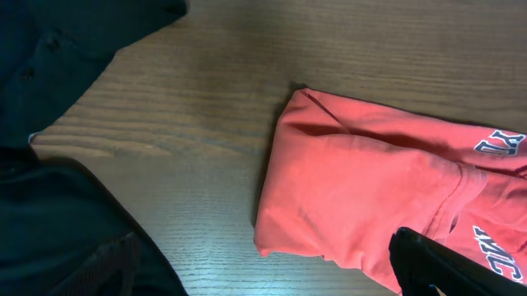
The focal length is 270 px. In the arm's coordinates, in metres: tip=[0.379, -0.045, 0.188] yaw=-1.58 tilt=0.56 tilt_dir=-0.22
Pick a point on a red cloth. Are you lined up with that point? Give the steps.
Red cloth: pixel (380, 168)
Going straight down, the gripper lands at: (240, 194)
Gap right in the image ≈ 0.137 m
Gap up in the image ≈ 0.029 m
Image right, in the arm's axes = (cos(yaw), sin(yaw)) = (cos(-1.58), sin(-1.58)) = (-0.009, -1.000)
Image up, in the arm's axes = (-sin(yaw), cos(yaw)) = (1.000, -0.009)
Move = gap right · image right + gap up · image up = 0.137 · (-0.009, -1.000) + 0.029 · (1.000, -0.009) = (0.028, -0.137) m
Target = tip + move = (0.379, -0.045) + (0.028, -0.137) = (0.407, -0.182) m
Length of the move = √(0.028² + (-0.137)²) = 0.140 m
Lined up (within 0.02 m)? 0.140 ≥ 0.02, so no
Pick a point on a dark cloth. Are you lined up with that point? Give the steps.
Dark cloth: pixel (62, 35)
Going straight down, the gripper lands at: (240, 194)
Gap right in the image ≈ -0.183 m
Gap up in the image ≈ 0.161 m
Image right, in the arm's axes = (cos(yaw), sin(yaw)) = (cos(-1.58), sin(-1.58)) = (-0.009, -1.000)
Image up, in the arm's axes = (-sin(yaw), cos(yaw)) = (1.000, -0.009)
Move = gap right · image right + gap up · image up = -0.183 · (-0.009, -1.000) + 0.161 · (1.000, -0.009) = (0.163, 0.182) m
Target = tip + move = (0.379, -0.045) + (0.163, 0.182) = (0.542, 0.137) m
Length of the move = √(0.163² + 0.182²) = 0.244 m
Lined up (within 0.02 m)? 0.244 ≥ 0.02, so no
